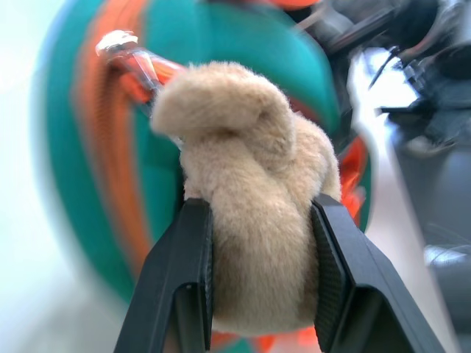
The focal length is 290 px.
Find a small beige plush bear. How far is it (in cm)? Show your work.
Pixel: (254, 213)
Edge pixels: (219, 62), (300, 328)
Apparent span = √((300 − 219)² + (328 − 62)²) = 278 px
Real span ≈ 7.6 cm
Distance = focal length × real span / apparent span = 290 × 7.6 / 278 = 7.9 cm
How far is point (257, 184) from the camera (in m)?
0.079
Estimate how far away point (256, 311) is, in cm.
7.5
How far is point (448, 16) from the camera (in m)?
0.260
